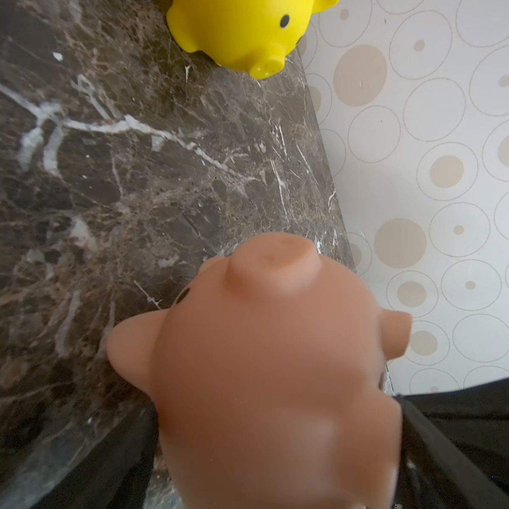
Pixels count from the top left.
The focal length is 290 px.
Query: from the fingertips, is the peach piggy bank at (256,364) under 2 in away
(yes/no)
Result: Yes
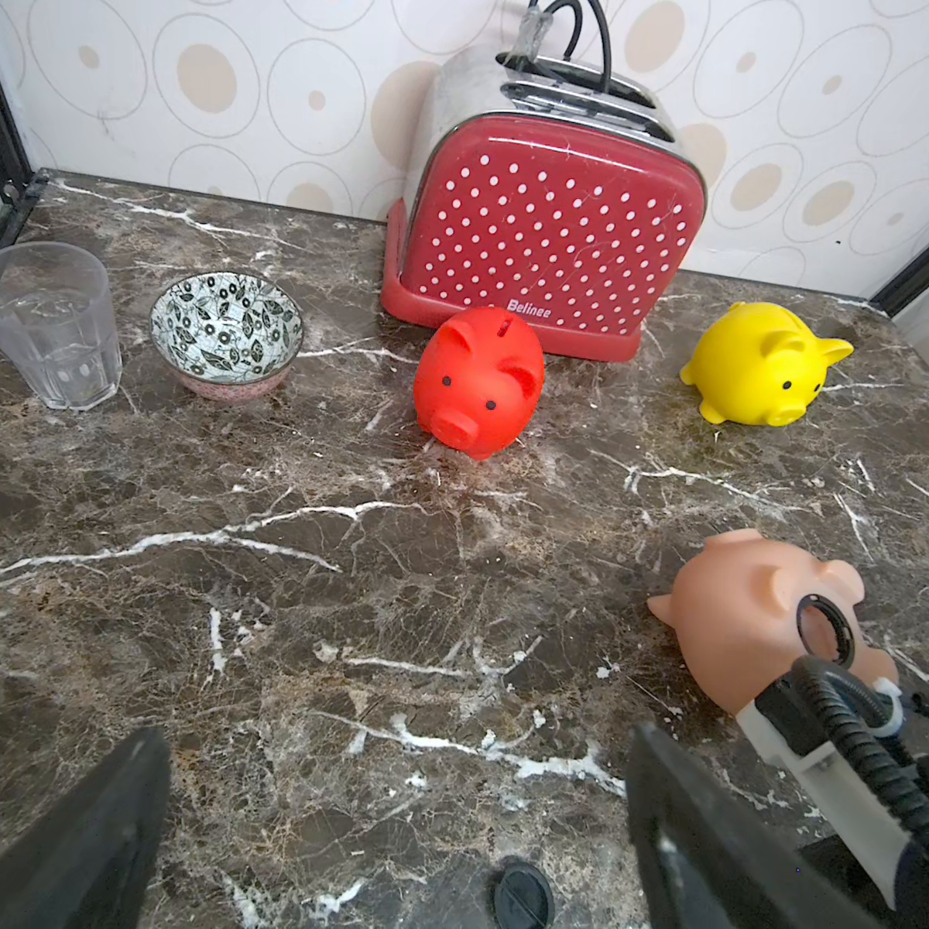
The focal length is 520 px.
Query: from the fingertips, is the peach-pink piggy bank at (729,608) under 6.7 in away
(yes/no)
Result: No
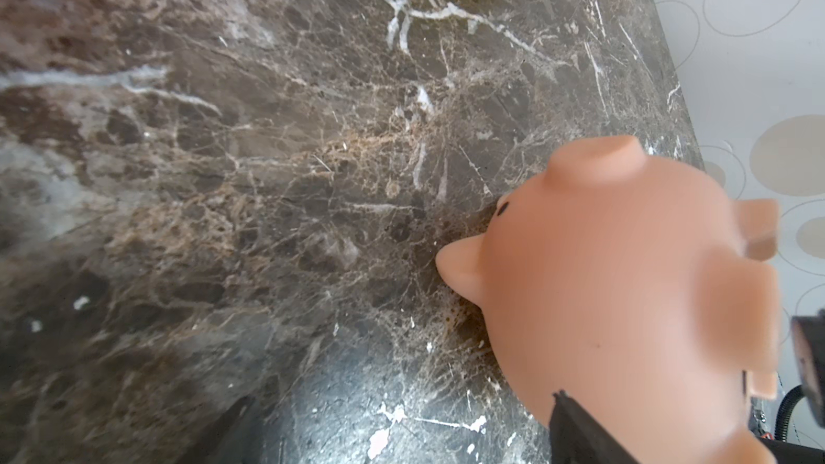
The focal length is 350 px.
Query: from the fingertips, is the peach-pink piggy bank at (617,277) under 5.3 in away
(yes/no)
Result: Yes
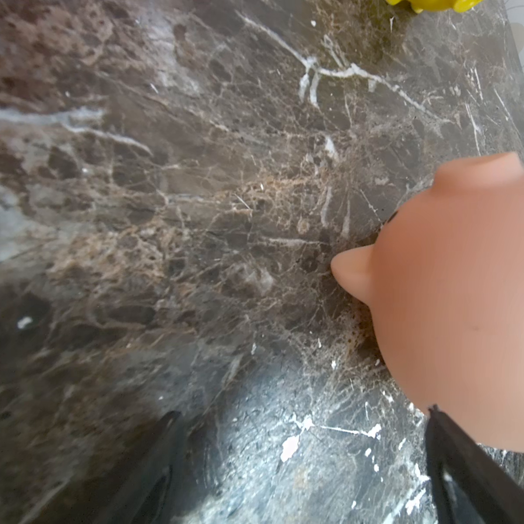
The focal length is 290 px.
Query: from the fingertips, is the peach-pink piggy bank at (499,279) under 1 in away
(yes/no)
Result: No
